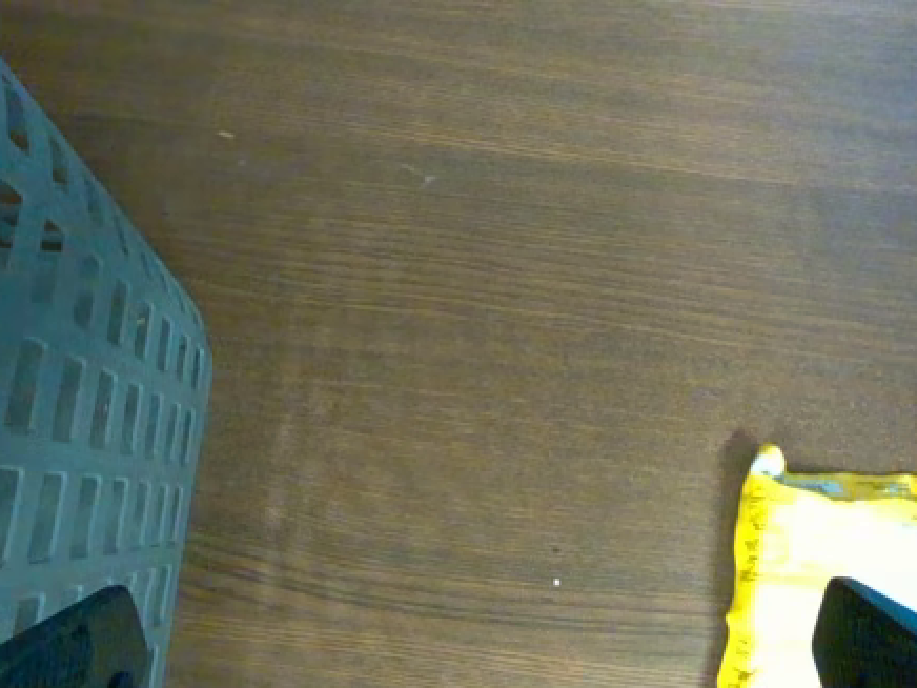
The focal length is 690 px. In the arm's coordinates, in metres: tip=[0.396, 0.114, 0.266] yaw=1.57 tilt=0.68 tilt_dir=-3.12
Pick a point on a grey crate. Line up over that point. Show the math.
Grey crate: pixel (11, 356)
Where the gripper would land: (487, 560)
Gap right in the image: about -0.136 m
Gap up in the image: about 0.061 m
Image right, in the arm's axes = (cos(yaw), sin(yaw)) = (cos(1.57), sin(1.57)) = (0.001, 1.000)
Image up, in the arm's axes = (-sin(yaw), cos(yaw)) = (-1.000, 0.001)
Move = gap right * image right + gap up * image up = -0.136 * (0.001, 1.000) + 0.061 * (-1.000, 0.001) = (-0.061, -0.136) m
Target = tip + move = (0.396, 0.114) + (-0.061, -0.136) = (0.335, -0.022) m
Distance to move = sqrt((-0.061)^2 + (-0.136)^2) = 0.149 m
Lined up to begin with (within 0.02 m)? 0.149 >= 0.02, so no
